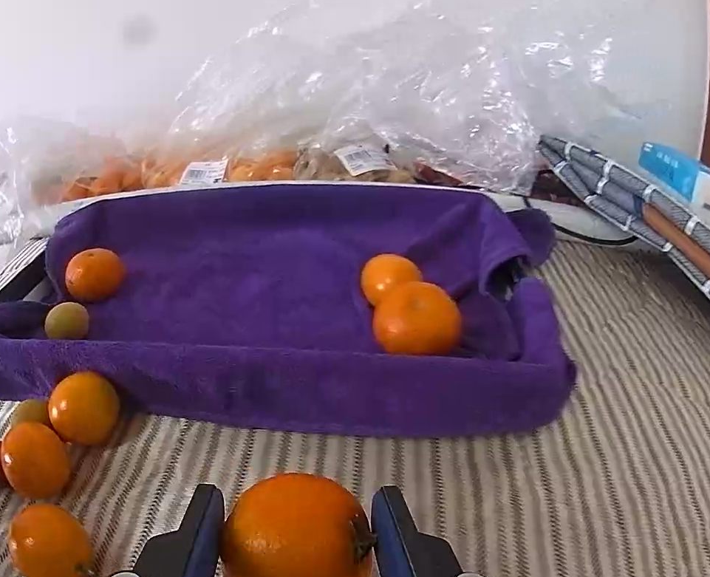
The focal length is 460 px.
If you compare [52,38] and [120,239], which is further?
[52,38]

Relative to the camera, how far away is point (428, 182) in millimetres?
431

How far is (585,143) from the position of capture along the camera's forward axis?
1.126 ft

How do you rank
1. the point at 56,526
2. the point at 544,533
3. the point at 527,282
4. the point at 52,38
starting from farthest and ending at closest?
the point at 52,38 > the point at 527,282 > the point at 544,533 > the point at 56,526

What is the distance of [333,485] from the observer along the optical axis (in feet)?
0.340

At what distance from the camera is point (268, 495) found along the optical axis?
9.7cm

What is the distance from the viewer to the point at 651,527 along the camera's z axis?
140mm

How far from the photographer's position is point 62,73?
1.494 ft

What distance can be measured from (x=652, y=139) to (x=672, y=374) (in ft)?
1.326

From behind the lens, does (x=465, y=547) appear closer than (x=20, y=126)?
Yes

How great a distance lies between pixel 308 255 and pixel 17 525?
9.32 inches

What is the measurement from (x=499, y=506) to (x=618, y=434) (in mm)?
79

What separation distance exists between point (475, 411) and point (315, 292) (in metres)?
0.127

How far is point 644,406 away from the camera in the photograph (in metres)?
0.199

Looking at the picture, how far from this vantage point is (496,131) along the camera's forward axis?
35.8 cm

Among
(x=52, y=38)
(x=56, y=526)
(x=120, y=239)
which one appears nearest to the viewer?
(x=56, y=526)

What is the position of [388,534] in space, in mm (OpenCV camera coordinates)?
(9, 54, 91)

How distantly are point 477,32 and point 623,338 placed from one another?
10.66 inches

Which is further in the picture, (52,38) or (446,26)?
(52,38)

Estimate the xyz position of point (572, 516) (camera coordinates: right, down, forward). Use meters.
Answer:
(0.089, 0.083, 0.148)

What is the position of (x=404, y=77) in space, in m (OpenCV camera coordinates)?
(0.053, -0.212, 0.417)

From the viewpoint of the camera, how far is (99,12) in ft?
1.386

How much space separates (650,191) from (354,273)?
0.238m
